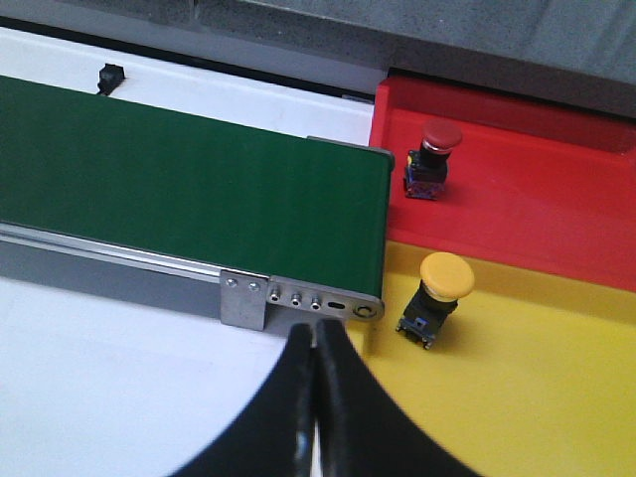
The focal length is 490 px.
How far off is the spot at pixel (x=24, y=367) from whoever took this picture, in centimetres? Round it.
34
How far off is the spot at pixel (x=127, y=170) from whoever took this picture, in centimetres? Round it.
37
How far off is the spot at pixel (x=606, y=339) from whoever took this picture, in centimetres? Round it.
41
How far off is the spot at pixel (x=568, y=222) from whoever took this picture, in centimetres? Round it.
50
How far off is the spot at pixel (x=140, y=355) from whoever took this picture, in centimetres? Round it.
35
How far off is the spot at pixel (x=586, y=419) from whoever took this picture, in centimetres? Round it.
36
